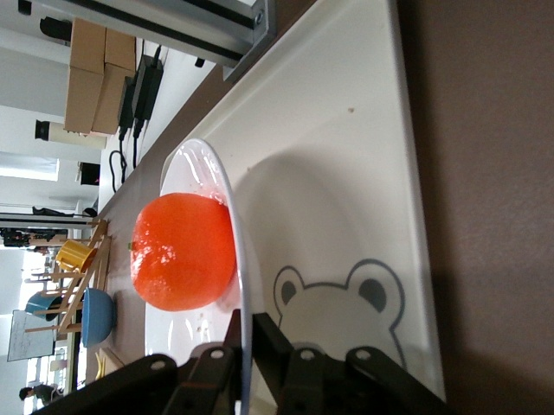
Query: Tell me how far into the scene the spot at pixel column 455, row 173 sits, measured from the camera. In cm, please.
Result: Close to 13.6 centimetres.
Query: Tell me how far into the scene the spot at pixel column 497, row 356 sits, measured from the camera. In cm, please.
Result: Close to 11.8 centimetres.
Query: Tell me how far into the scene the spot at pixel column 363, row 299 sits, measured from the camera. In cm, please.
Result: Close to 16.7 centimetres.
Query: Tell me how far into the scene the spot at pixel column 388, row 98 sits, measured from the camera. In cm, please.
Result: Close to 16.5 centimetres.
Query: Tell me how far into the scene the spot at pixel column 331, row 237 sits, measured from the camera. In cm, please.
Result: Close to 18.9 centimetres.
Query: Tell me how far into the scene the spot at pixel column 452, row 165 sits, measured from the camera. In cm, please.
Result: Close to 13.7 centimetres.
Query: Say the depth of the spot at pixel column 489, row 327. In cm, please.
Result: Somewhere near 12.0 centimetres.
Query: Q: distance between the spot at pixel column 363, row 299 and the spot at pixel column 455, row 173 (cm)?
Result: Somewhere around 7.4 centimetres.
